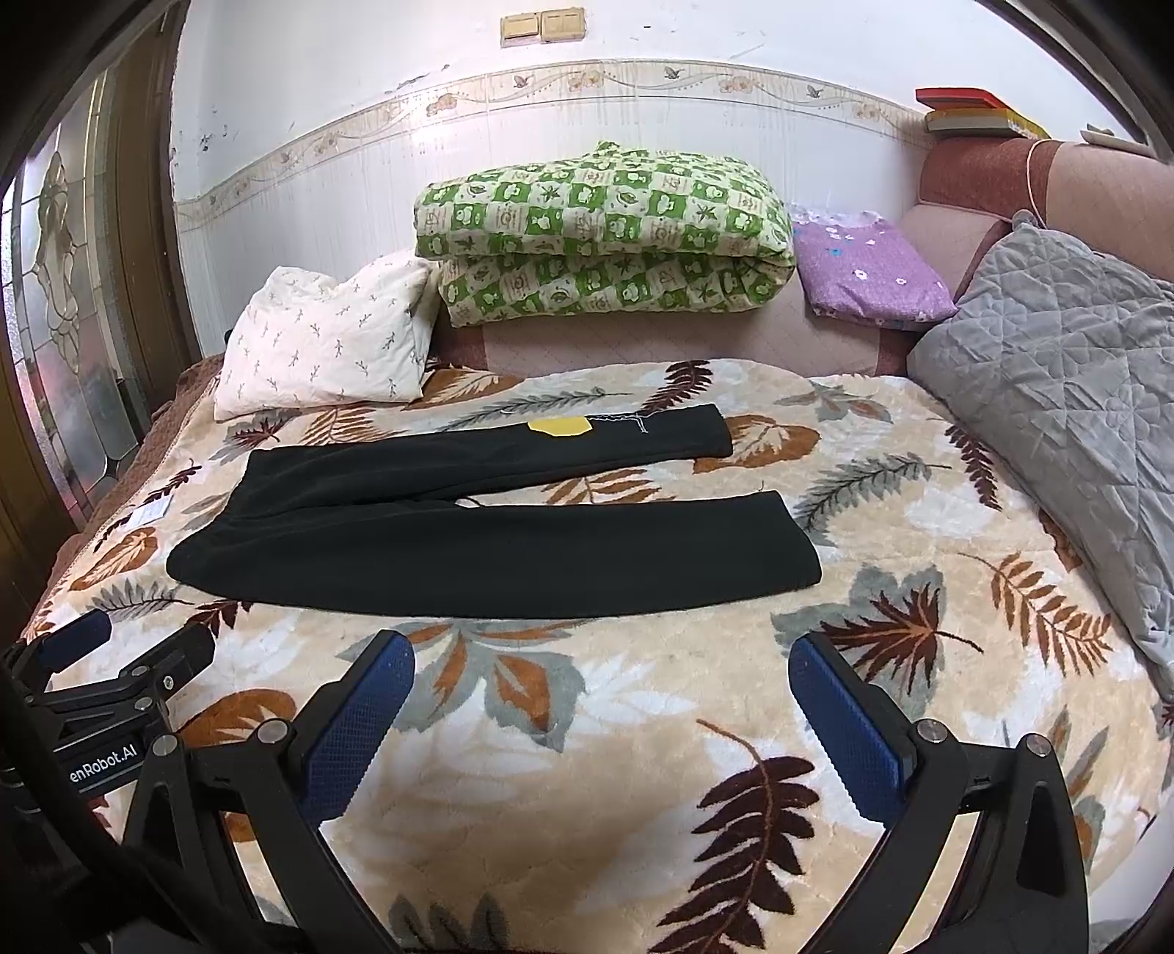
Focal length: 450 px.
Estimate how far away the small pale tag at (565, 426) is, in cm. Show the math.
Real span ≈ 6.2 cm
Edges: (532, 429), (591, 425)
Apparent span = sqrt((591 - 532)^2 + (429 - 425)^2) = 59 px
Distance from the camera = focal length * real span / apparent span = 450 * 6.2 / 59 = 47.3 cm
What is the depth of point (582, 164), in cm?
45.2
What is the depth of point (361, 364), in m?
0.527
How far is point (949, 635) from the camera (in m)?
0.225
